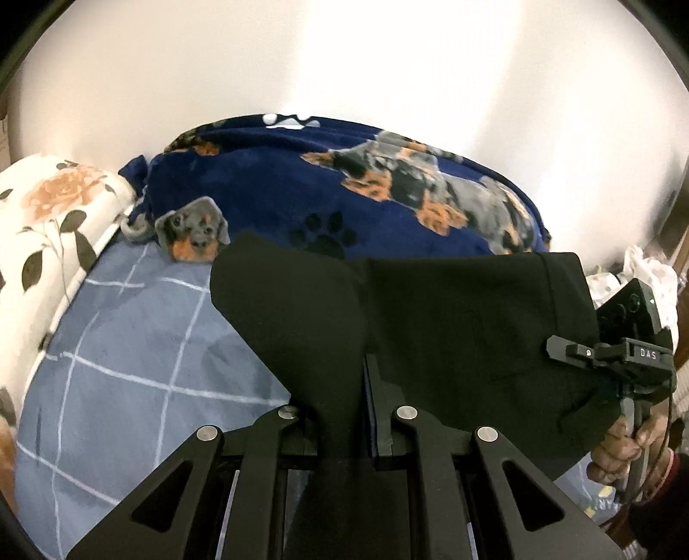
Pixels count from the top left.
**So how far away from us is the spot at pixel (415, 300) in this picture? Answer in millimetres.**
Maybe 176 mm.

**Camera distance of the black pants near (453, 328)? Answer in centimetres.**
Close to 16.6 cm.

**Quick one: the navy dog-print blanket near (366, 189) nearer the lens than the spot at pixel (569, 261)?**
no

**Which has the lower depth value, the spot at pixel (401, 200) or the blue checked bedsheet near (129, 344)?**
Pretty sure it's the blue checked bedsheet near (129, 344).

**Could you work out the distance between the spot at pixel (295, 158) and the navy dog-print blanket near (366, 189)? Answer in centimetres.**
Straight line: 9.9 cm.

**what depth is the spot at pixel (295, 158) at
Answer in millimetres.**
Somewhere near 304 mm.

